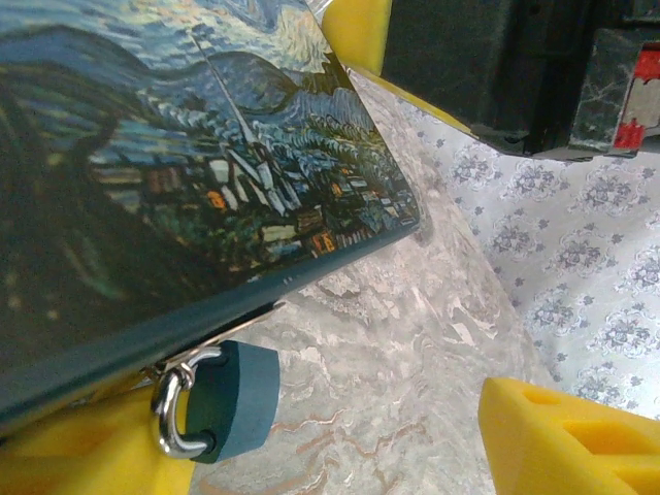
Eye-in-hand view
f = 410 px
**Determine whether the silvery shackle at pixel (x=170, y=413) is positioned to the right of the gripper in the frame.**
no

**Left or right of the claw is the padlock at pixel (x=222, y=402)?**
left

